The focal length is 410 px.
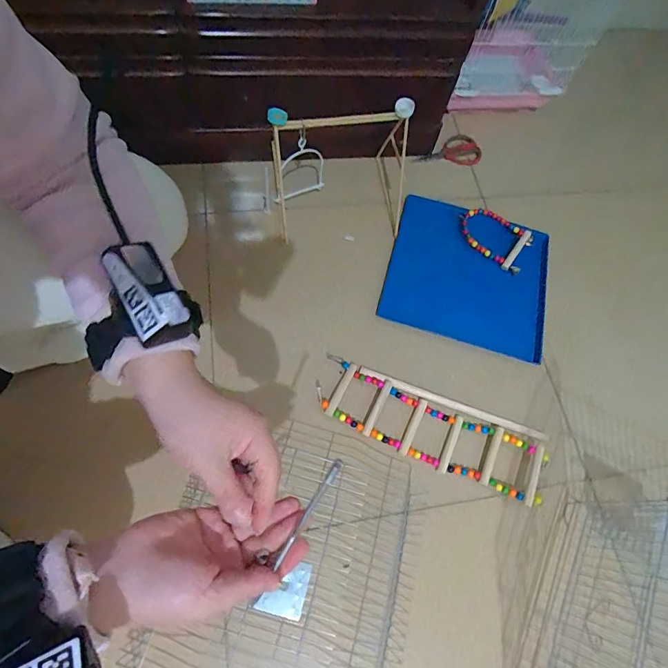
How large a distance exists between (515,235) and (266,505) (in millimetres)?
748

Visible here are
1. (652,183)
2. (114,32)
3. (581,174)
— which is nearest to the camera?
(114,32)

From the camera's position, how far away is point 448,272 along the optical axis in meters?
0.900

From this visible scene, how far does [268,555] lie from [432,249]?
0.733m

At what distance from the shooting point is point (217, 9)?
23.87 inches

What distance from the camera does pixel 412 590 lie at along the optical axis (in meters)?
0.654

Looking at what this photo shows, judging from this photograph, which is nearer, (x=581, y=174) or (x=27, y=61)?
(x=27, y=61)

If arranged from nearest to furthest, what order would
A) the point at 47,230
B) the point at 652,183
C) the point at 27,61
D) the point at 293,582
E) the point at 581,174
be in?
1. the point at 27,61
2. the point at 47,230
3. the point at 293,582
4. the point at 652,183
5. the point at 581,174

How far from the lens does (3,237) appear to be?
34.9cm

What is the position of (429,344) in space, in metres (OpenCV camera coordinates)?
(0.170, 0.018, 0.723)

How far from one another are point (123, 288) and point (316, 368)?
0.460 meters

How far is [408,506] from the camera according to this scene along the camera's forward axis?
2.082ft

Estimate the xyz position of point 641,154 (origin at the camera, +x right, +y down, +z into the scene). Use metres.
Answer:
(0.785, -0.457, 1.039)

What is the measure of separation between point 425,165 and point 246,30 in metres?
0.443

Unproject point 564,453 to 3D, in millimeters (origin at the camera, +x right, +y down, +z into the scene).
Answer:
(391, 203, 690)

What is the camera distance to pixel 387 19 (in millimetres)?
642

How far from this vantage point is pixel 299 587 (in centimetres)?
47.2

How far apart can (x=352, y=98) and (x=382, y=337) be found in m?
0.436

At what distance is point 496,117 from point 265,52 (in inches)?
25.43

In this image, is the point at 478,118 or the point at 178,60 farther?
the point at 478,118

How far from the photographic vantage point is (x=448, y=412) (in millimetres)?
690

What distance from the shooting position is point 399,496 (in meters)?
0.637
